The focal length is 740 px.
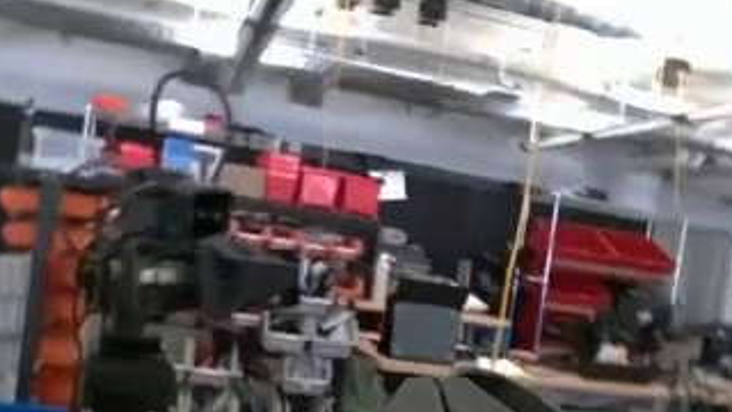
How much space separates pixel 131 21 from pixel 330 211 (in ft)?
8.774

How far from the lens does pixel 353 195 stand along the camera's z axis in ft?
7.824

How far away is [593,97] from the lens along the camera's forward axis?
15.879 ft

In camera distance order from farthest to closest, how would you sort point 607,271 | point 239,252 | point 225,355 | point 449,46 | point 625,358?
point 449,46 > point 607,271 > point 625,358 > point 225,355 > point 239,252

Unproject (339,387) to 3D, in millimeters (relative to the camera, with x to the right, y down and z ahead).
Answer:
(-84, 586, 2354)

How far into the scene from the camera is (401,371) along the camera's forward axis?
228.3cm

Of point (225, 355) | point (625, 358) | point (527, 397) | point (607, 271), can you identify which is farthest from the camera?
point (607, 271)

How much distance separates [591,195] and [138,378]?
4467 mm

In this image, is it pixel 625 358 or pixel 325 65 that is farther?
pixel 325 65

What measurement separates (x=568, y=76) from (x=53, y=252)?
342.6 cm

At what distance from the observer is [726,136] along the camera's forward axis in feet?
16.371

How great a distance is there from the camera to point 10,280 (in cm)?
242.1

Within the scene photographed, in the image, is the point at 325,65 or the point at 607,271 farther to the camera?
the point at 325,65

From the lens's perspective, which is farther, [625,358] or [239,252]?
[625,358]

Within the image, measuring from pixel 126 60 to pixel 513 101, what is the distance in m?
2.374

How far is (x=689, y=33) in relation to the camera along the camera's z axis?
4459mm

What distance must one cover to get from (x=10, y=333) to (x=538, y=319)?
237.8 centimetres

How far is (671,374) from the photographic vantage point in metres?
2.657

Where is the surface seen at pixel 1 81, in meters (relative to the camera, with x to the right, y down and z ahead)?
(-2.058, -0.695, 4.280)

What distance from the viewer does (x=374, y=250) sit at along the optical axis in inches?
97.18

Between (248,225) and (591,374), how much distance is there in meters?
1.278

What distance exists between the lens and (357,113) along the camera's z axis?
468.7cm

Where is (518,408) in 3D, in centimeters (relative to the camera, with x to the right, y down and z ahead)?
(10.6, 14.1, 50.7)
